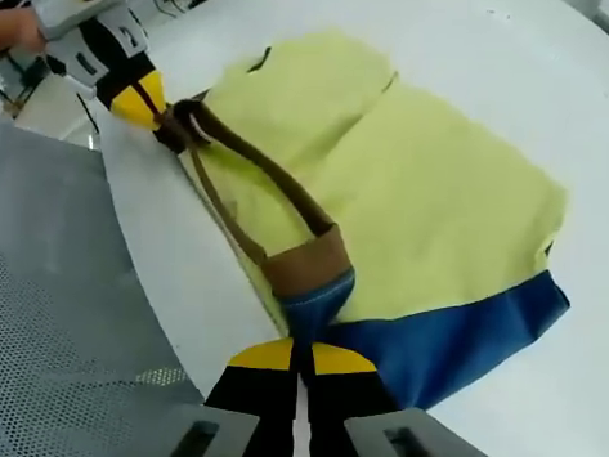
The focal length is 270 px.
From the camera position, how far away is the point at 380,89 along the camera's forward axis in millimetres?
195

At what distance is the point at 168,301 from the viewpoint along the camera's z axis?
0.599 ft

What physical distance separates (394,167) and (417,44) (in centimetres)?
18.4

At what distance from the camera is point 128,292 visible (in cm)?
18.9

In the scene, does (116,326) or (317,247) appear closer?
(317,247)

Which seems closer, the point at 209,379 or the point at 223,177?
the point at 209,379

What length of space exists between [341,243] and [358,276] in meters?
0.025

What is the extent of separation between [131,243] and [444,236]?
0.246 m

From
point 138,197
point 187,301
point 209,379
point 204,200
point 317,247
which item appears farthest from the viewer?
point 138,197

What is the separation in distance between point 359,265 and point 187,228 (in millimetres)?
134

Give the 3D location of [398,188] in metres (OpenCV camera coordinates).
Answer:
(0.058, -0.024, 0.159)

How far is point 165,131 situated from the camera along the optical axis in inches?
7.77

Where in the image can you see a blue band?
(449,345)

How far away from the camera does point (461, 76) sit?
7.90 inches

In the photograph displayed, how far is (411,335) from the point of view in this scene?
0.126 meters

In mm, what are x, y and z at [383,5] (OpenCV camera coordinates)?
(115, -315, 279)

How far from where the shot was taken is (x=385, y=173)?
0.164 meters

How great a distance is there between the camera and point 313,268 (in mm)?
123
